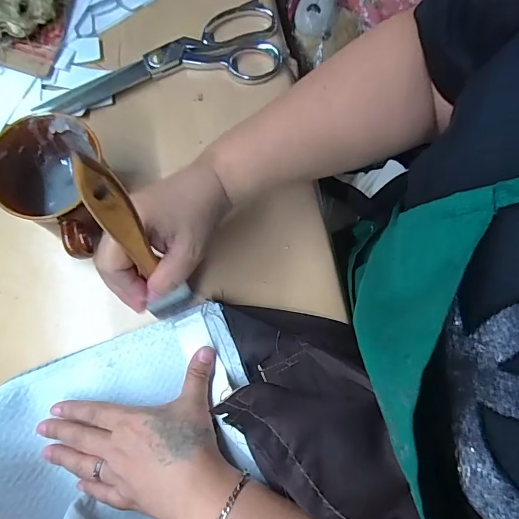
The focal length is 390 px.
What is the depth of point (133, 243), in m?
0.248
